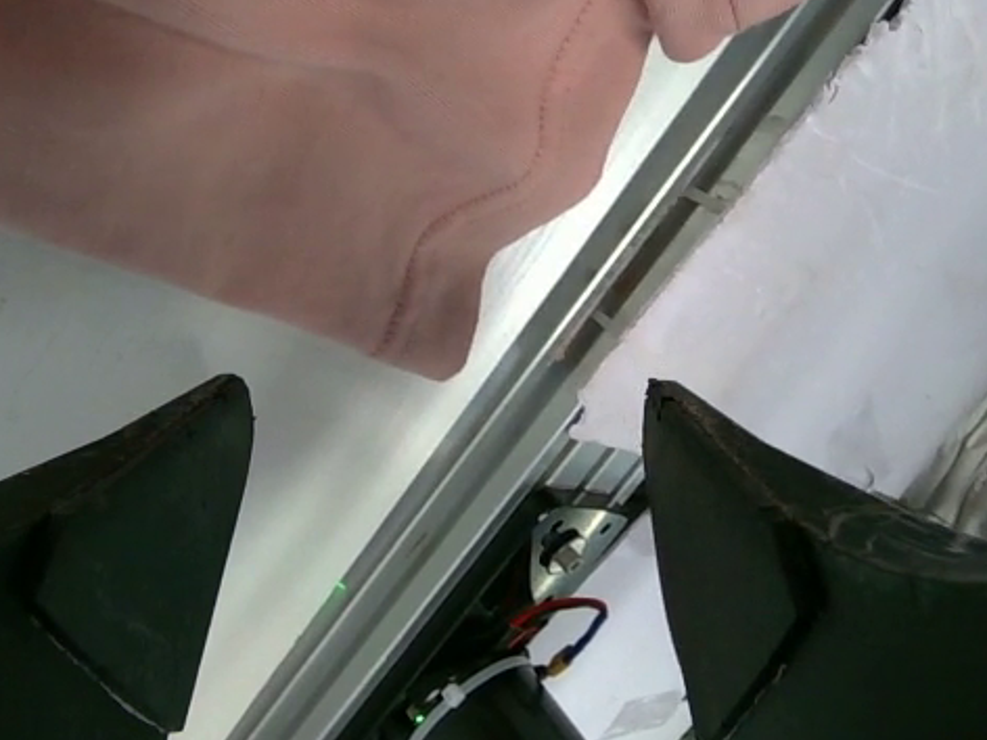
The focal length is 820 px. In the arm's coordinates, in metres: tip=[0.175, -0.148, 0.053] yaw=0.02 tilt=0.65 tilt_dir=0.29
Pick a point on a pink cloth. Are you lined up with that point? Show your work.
Pink cloth: at (277, 55)
Where the gripper would land, going straight down: (334, 280)
Error right in the image ≈ -0.007 m
Error up in the image ≈ 0.055 m
Image right, in the arm's axes = (cos(yaw), sin(yaw)) = (cos(0.02), sin(0.02)) = (1.000, 0.020)
Image up, in the arm's axes = (-sin(yaw), cos(yaw)) = (-0.020, 1.000)
Move = error right × image right + error up × image up = -0.007 × (1.000, 0.020) + 0.055 × (-0.020, 1.000) = (-0.008, 0.055) m
New position = tip + move = (0.175, -0.148) + (-0.008, 0.055) = (0.167, -0.093) m
Length of the move = √((-0.008)² + 0.055²) = 0.056 m
Lined up (within 0.02 m)? 0.056 ≥ 0.02, so no
